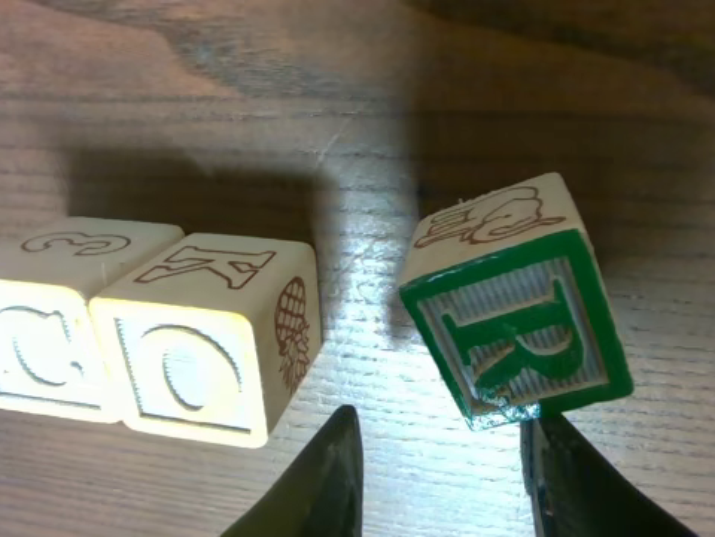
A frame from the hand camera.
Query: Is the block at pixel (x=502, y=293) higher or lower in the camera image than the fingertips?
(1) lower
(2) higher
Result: 2
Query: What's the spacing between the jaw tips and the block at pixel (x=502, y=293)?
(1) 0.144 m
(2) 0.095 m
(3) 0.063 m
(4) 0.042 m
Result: 4
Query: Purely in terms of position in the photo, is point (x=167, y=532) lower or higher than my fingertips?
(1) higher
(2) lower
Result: 2
